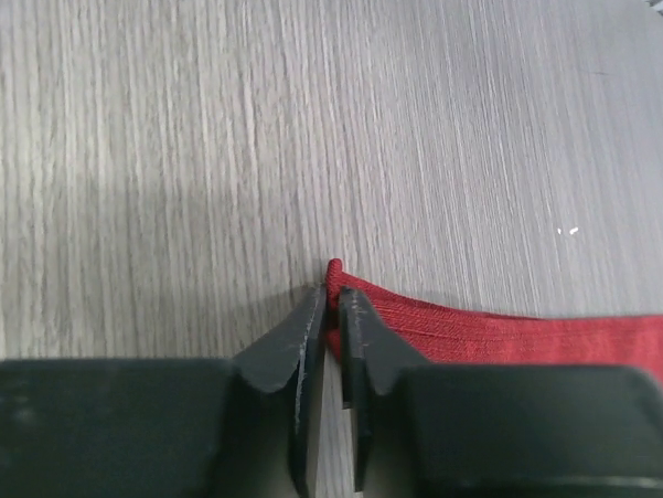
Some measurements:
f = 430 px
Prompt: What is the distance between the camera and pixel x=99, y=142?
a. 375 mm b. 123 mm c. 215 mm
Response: b

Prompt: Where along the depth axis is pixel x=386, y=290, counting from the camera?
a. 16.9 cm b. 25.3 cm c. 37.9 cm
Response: a

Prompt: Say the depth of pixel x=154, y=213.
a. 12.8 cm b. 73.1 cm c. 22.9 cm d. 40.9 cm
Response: a

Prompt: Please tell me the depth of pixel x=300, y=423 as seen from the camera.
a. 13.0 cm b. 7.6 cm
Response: b

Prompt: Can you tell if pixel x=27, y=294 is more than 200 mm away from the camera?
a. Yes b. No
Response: b

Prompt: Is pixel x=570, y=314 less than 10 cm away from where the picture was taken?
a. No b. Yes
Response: a

